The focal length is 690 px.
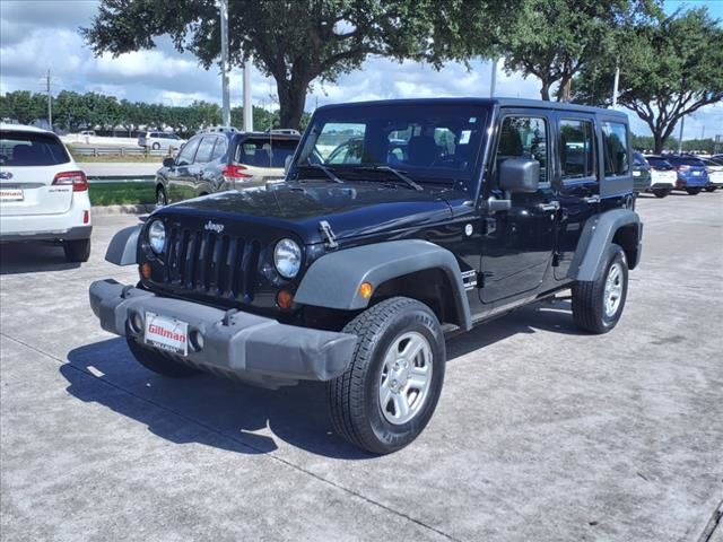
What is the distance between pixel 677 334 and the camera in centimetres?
618

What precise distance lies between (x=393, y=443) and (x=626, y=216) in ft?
11.3

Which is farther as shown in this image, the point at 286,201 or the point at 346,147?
the point at 346,147

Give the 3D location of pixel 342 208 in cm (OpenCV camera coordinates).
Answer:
(-10, -34, 376)

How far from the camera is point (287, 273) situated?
3457mm

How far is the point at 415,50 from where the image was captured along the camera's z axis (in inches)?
662

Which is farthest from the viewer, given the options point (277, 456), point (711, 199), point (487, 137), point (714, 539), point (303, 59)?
point (711, 199)

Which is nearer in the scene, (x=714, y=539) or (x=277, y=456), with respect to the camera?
(x=714, y=539)

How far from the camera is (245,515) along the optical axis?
3.10m

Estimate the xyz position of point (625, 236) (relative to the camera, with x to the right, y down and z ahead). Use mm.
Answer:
(2427, -317, 6383)

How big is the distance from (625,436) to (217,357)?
235cm

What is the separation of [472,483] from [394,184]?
194cm

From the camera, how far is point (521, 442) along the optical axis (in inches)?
152

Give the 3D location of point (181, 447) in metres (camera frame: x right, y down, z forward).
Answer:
(-0.98, 0.96, 3.77)

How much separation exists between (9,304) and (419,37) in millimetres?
11980

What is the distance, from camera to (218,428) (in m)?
4.03

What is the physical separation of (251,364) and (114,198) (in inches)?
495

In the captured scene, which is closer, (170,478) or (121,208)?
(170,478)

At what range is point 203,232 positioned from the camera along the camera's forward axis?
3863 mm

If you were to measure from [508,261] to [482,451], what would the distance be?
4.68 feet

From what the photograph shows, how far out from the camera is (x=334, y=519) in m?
3.07

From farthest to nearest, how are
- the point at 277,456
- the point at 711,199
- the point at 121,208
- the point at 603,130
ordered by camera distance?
the point at 711,199, the point at 121,208, the point at 603,130, the point at 277,456

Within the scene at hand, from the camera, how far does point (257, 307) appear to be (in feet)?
11.8
